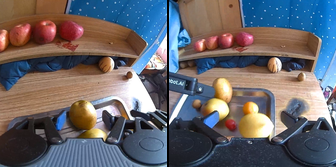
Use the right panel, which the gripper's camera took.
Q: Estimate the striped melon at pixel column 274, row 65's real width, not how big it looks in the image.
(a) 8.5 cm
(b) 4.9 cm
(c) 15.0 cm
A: (b) 4.9 cm
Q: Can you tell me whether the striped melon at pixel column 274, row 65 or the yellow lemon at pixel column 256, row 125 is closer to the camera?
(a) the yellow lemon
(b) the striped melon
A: (a) the yellow lemon
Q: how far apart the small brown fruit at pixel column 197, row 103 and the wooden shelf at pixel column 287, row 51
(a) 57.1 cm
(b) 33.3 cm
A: (b) 33.3 cm
